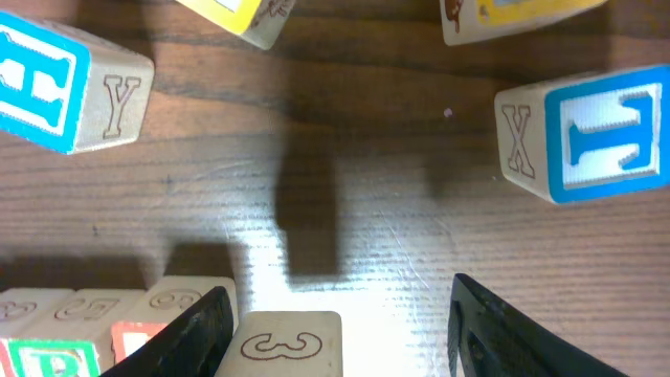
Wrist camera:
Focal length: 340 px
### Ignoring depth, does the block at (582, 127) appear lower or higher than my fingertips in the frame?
The block at (582, 127) is higher in the frame.

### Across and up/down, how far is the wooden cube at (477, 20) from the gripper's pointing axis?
In the gripper's frame, pointing the fingers straight at the wooden cube at (477, 20) calls for a shift of 35 mm right and 74 mm up.

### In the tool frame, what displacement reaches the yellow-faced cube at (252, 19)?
Go 19 mm left, 74 mm up and 21 mm forward.

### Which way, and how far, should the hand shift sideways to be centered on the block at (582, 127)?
Close to 62 mm right.

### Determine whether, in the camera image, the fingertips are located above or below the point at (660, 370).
The fingertips appear above the point at (660, 370) in the camera image.

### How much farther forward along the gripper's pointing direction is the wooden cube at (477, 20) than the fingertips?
Close to 17 mm.

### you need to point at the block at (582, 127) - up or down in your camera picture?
Up.

